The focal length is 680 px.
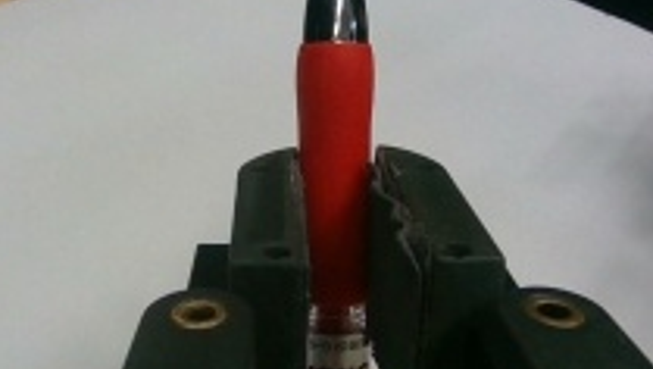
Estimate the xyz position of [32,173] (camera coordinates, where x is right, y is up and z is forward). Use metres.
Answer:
(-0.124, 0.005, 0.277)

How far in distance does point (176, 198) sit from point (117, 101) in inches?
2.77

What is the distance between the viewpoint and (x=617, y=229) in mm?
318

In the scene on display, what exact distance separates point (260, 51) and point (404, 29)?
0.10 metres

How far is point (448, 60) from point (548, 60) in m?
0.07

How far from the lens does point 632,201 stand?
33.5 centimetres

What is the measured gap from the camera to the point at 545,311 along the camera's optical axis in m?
0.08

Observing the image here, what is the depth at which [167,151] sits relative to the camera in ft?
0.99

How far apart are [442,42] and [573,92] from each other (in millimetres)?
79

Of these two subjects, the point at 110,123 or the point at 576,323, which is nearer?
the point at 576,323

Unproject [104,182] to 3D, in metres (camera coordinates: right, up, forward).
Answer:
(-0.094, 0.001, 0.281)

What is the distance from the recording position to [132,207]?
27.3 centimetres

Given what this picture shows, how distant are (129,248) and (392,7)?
248 mm

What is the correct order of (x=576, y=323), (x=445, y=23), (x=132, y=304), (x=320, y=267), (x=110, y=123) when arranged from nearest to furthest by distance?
(x=576, y=323) → (x=320, y=267) → (x=132, y=304) → (x=110, y=123) → (x=445, y=23)

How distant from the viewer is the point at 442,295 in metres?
0.08

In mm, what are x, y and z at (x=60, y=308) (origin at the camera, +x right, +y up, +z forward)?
(-94, -44, 234)

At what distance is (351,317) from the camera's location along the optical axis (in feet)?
0.35

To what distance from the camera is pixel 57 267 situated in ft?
0.81

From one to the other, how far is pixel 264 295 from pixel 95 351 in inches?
6.68

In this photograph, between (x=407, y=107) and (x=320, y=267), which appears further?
(x=407, y=107)

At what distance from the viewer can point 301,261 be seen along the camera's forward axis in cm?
7.7

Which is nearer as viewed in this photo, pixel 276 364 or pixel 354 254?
pixel 276 364

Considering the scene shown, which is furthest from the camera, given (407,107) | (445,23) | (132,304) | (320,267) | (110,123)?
(445,23)
